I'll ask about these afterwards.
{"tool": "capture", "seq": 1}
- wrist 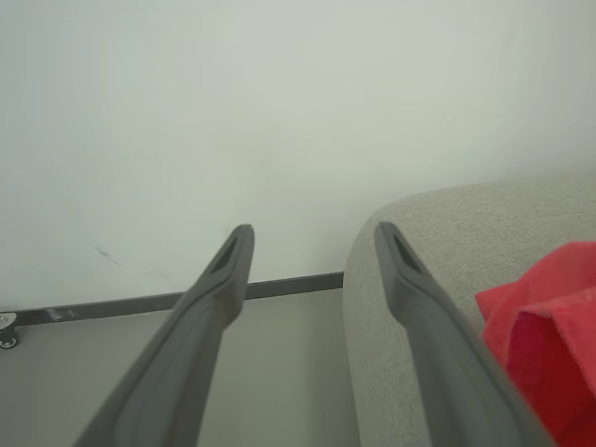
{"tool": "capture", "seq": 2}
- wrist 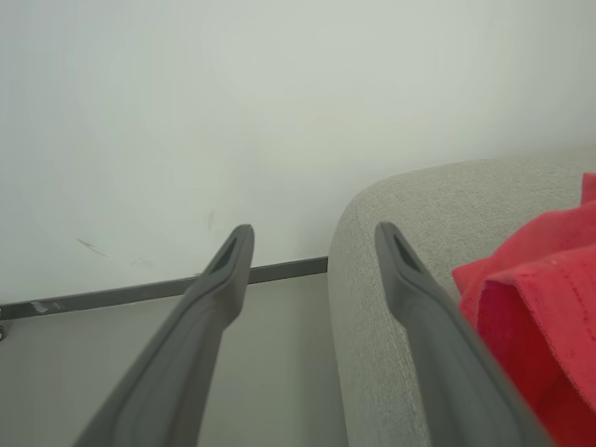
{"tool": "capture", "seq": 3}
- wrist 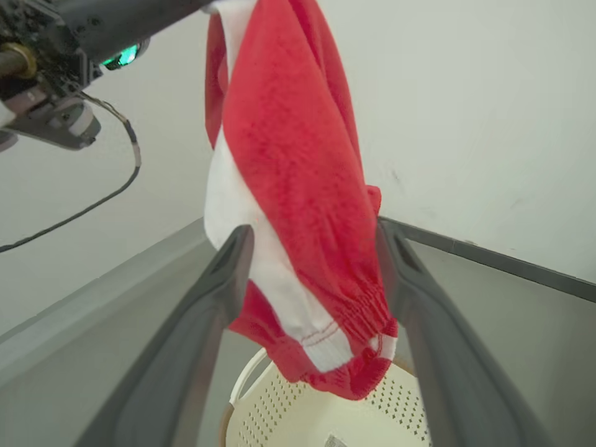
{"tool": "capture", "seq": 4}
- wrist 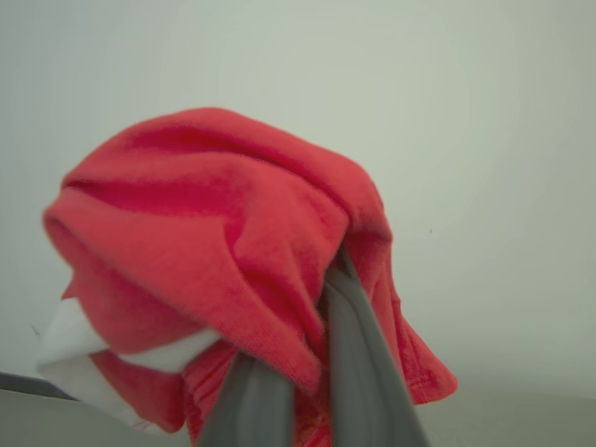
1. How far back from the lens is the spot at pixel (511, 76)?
56.8 cm
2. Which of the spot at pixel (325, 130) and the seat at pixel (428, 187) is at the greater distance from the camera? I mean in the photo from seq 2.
the spot at pixel (325, 130)
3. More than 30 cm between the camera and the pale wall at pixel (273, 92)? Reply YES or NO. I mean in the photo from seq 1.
YES
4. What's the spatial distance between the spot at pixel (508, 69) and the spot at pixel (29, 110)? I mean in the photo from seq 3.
61.2 cm
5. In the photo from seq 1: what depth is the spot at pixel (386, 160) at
52.4 cm
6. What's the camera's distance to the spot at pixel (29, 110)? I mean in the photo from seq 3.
13.1 cm
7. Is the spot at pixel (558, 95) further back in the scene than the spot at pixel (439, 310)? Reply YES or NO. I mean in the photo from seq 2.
YES
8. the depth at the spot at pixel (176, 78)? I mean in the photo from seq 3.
65.3 cm
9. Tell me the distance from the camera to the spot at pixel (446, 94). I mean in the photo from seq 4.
57.5 cm
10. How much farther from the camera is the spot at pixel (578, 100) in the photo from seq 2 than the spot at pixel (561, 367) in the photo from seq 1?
38.6 cm
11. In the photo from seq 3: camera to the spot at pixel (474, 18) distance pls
48.9 cm
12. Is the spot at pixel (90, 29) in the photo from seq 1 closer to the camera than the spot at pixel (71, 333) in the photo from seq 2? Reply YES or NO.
YES
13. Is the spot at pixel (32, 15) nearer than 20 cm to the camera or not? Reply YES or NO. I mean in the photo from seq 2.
NO
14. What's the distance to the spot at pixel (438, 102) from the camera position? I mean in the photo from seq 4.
57.8 cm
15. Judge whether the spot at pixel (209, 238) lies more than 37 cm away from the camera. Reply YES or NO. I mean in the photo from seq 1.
YES
